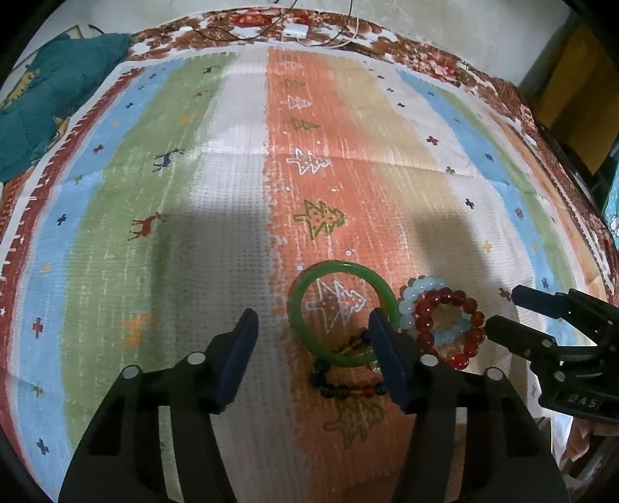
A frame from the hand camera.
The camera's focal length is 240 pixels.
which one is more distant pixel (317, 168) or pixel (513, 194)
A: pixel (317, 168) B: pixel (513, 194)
B
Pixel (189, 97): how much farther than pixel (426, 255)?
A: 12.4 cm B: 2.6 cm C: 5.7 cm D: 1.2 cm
C
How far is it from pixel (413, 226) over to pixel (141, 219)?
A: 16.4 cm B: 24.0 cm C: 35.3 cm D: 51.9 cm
B
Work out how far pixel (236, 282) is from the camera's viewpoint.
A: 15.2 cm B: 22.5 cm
A
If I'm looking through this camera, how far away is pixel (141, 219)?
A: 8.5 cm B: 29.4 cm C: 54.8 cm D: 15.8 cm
D
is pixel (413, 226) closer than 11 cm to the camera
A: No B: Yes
A
